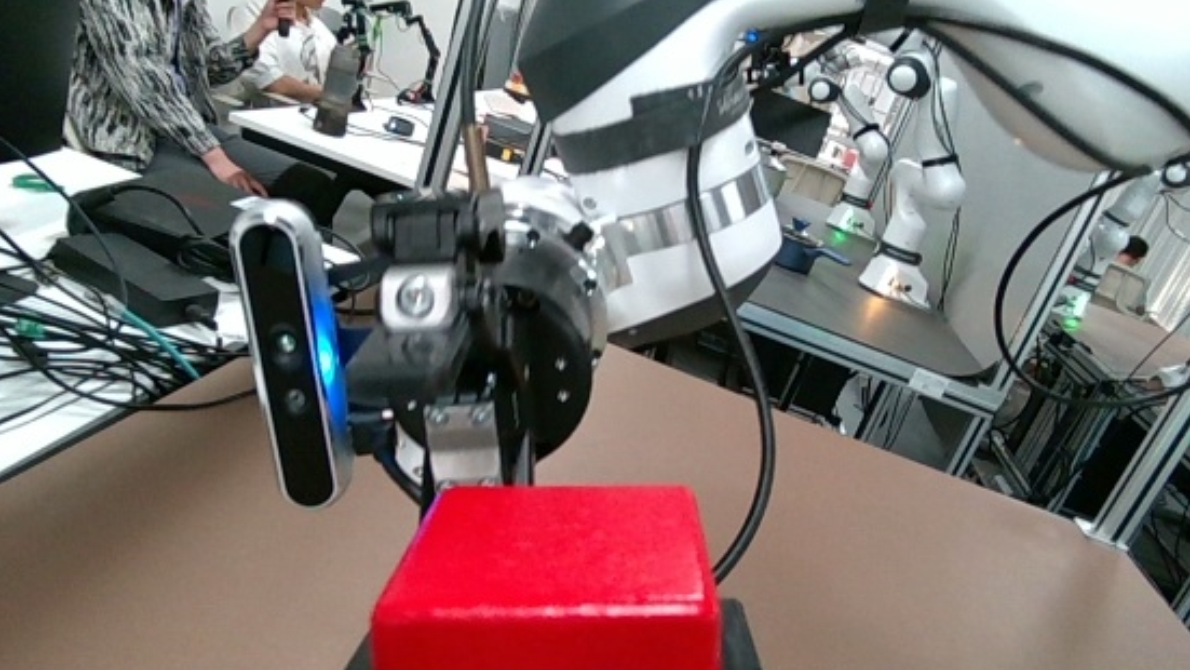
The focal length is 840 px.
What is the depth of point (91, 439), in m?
0.730
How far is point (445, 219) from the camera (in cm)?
33.3
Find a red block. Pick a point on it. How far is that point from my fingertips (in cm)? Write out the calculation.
Where the fingertips would meet: pixel (561, 643), depth ≈ 16.4 cm
Red block: pixel (547, 621), depth ≈ 11.2 cm
Ahead = object depth - fingertip depth = 11.2 - 16.4 = -5.2 cm
Right of the fingertips ≈ 0.1 cm
Down from the fingertips ≈ -2.3 cm
Straight-line distance = √(ahead² + right² + down²) = √((-5.2)² + 0.1² + (-2.3)²) = 5.7 cm
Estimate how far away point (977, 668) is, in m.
0.850
